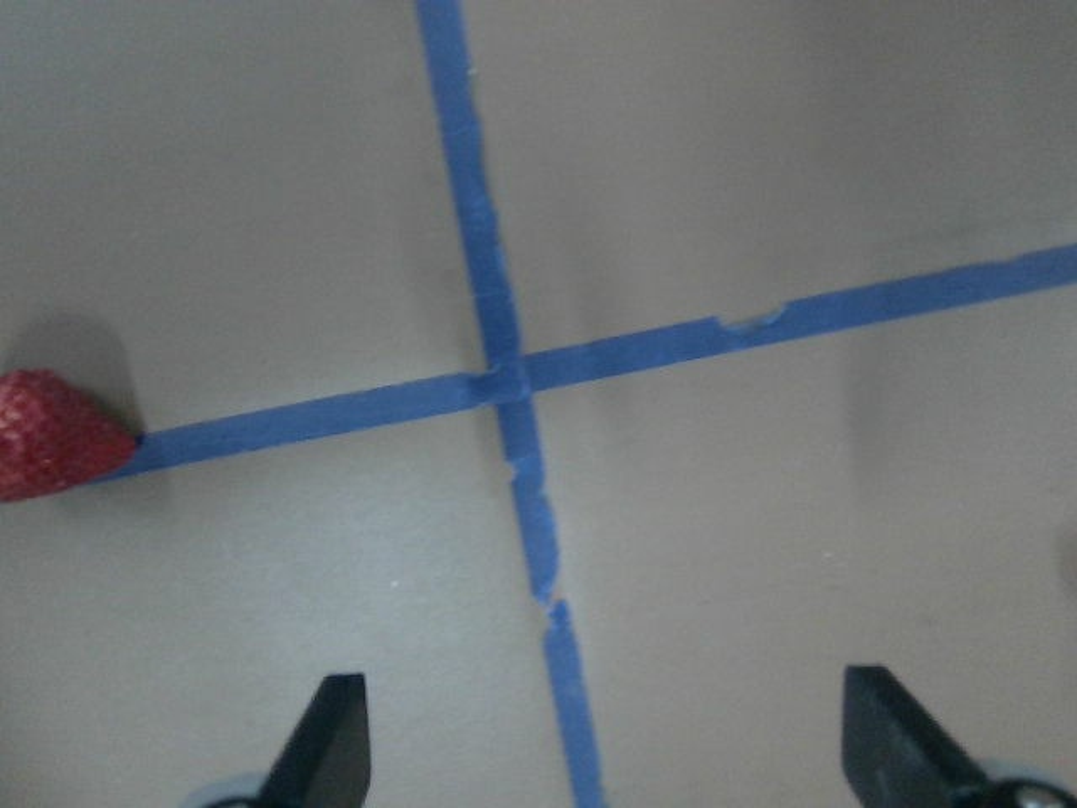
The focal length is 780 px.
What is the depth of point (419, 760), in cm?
22.7
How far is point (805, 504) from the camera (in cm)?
21.0
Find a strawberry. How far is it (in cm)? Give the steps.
Location: (58, 441)
Edges: (68, 384), (68, 487)
Size in pixels = 487 - 384 = 103 px
Physical size: about 2.5 cm
Distance from the camera = focal length * physical size / size in pixels = 780 * 2.5 / 103 = 18.9 cm
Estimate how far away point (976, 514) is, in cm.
21.2
